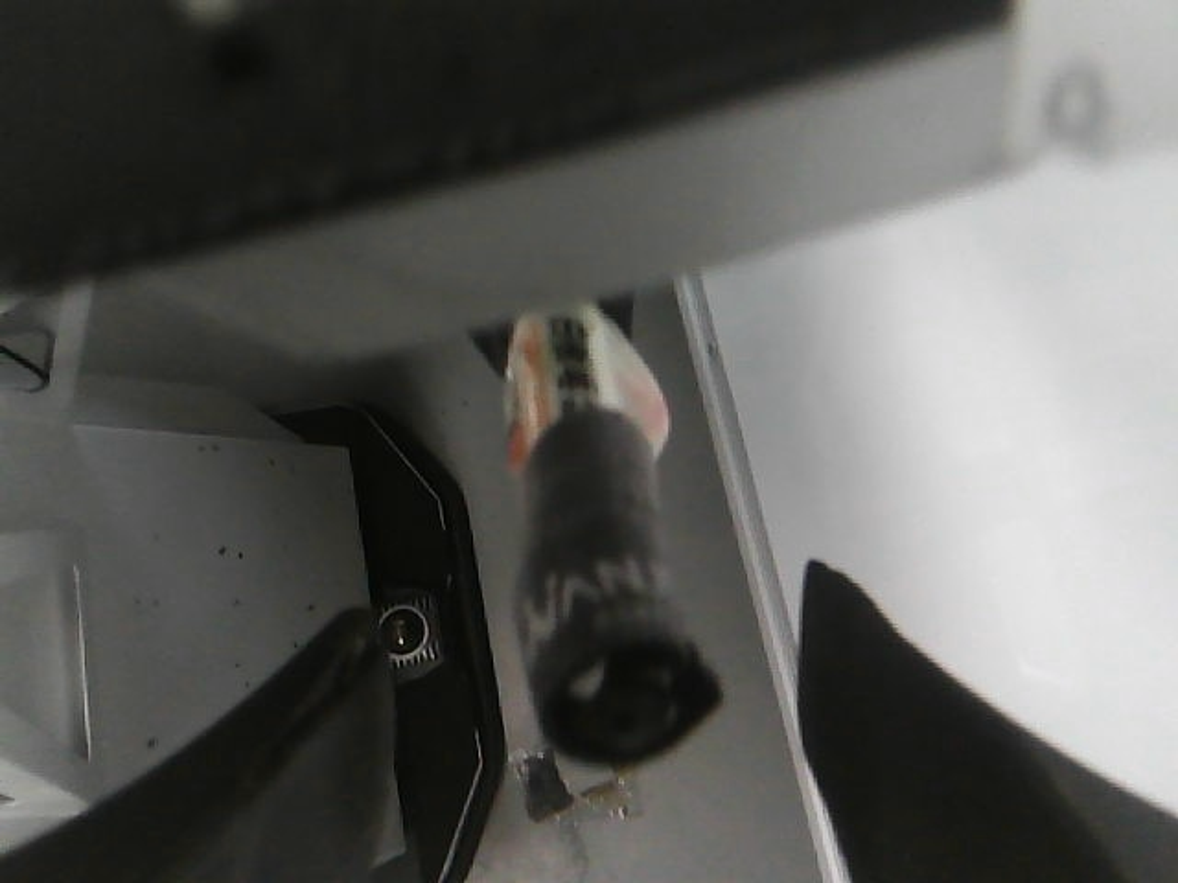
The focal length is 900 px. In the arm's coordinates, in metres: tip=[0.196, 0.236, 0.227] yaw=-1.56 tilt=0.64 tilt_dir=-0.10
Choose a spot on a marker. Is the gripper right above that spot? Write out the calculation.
Marker: pixel (589, 591)
Going straight down, the gripper lands at: (606, 669)
Offset right in the image ≈ -0.002 m
Offset up in the image ≈ 0.010 m
Image right, in the arm's axes = (cos(yaw), sin(yaw)) = (cos(-1.56), sin(-1.56)) = (0.011, -1.000)
Image up, in the arm's axes = (-sin(yaw), cos(yaw)) = (1.000, 0.011)
Move = offset right × image right + offset up × image up = -0.002 × (0.011, -1.000) + 0.010 × (1.000, 0.011) = (0.010, 0.002) m
Goal = tip + move = (0.196, 0.236) + (0.010, 0.002) = (0.206, 0.238) m
Distance to move = √(0.010² + 0.002²) = 0.010 m
Lined up (within 0.02 m)? 0.010 < 0.02, so yes
